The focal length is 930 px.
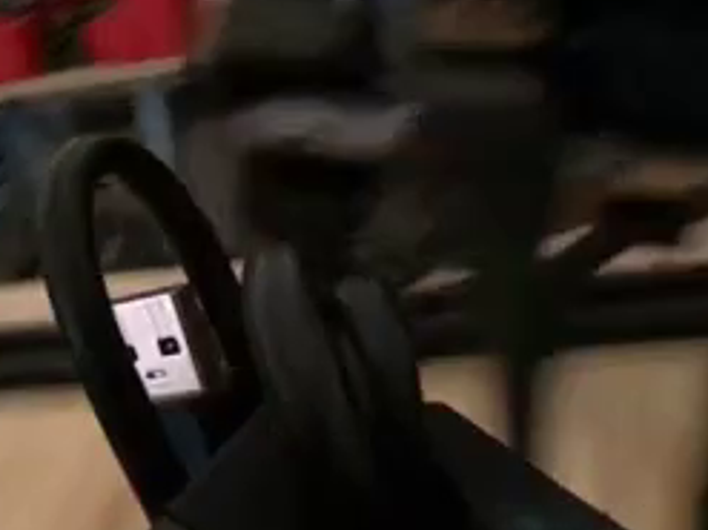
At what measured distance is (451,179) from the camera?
0.18 m

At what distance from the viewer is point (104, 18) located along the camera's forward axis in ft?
6.58

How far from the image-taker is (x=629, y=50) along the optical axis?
17.5 centimetres

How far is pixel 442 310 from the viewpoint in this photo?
666 mm

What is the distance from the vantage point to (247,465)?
8.4 centimetres

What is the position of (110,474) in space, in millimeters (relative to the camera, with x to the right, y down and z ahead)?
(-156, 133, 578)

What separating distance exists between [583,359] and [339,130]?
474 millimetres

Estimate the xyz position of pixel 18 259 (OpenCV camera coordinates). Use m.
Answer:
(-1.176, -0.020, 3.170)

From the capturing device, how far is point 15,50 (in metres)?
2.04

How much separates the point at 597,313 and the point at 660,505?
177 millimetres

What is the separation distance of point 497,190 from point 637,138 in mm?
29

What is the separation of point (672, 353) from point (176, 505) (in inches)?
23.12

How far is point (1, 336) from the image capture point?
0.74m

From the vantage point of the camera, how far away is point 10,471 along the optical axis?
595mm

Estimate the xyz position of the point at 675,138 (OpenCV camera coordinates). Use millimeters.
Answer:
(60, -24, 181)

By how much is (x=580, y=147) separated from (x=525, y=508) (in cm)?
11.8

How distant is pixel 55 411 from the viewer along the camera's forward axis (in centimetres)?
65.6

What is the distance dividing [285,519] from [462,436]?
0.086 ft
